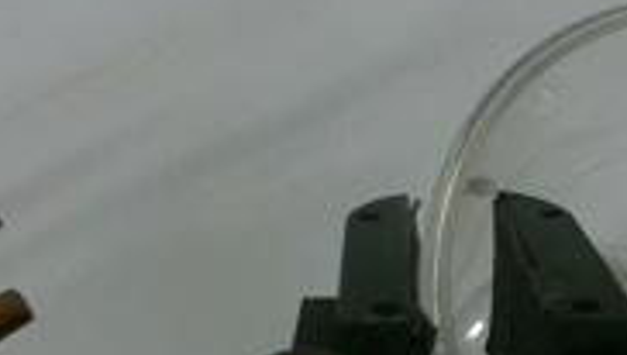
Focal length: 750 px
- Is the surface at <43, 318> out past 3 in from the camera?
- yep
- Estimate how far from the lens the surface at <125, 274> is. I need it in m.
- approx. 0.162 m
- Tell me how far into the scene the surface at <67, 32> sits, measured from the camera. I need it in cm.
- approx. 18.8 cm
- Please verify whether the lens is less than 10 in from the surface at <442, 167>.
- yep
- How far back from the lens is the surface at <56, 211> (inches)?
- approx. 6.6 in
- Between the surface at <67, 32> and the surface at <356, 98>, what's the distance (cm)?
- approx. 7.2 cm
